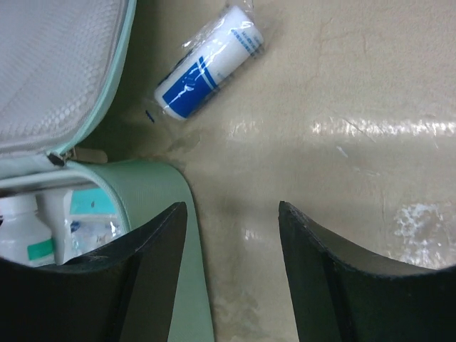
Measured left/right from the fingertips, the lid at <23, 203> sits 7.5 in to the left.
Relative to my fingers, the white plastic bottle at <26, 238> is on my left.
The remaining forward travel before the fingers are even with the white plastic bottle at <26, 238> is 1.3 in.
